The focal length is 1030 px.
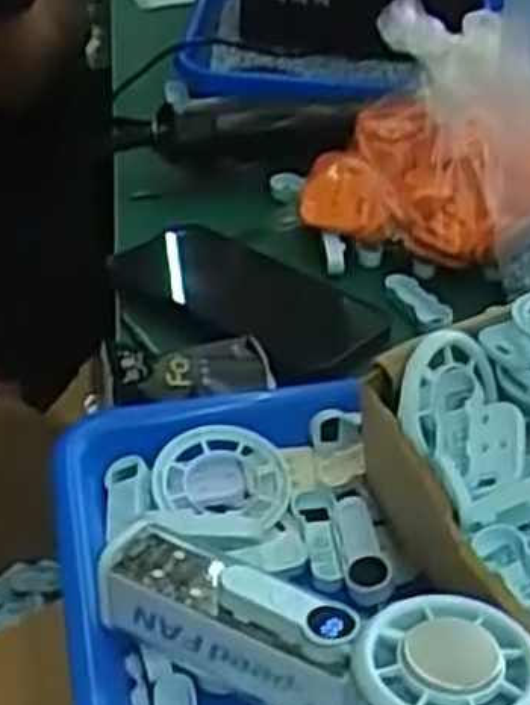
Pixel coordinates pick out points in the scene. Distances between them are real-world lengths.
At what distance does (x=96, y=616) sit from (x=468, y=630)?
0.140m

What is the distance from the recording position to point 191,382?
18.10 inches

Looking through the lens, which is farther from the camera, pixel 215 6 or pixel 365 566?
pixel 215 6

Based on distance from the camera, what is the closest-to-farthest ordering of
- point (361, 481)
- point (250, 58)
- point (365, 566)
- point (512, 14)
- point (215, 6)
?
point (365, 566)
point (361, 481)
point (512, 14)
point (250, 58)
point (215, 6)

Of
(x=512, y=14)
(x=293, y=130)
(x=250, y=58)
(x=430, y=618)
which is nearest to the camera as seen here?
(x=430, y=618)

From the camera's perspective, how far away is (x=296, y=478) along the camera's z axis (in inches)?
17.24

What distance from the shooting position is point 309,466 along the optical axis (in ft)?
1.457

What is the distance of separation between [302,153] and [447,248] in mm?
144

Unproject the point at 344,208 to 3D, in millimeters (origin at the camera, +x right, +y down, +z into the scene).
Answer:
(43, -78, 568)

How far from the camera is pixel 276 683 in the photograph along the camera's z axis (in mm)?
322

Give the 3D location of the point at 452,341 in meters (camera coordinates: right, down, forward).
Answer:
(0.070, -0.004, 0.384)

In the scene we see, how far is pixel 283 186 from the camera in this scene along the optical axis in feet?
2.024

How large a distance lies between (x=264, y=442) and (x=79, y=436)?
7.7cm

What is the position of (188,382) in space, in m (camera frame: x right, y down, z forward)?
(-0.033, 0.013, 0.459)

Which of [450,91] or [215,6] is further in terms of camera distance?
[215,6]

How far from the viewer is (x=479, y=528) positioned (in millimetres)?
345

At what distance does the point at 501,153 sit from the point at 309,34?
277 millimetres

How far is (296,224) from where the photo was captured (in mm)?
578

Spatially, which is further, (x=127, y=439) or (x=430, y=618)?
(x=127, y=439)

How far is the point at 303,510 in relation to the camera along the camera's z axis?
428mm

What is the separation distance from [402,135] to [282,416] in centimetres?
20.9

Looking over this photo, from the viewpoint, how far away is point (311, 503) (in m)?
0.431

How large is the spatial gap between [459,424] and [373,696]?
0.120 metres
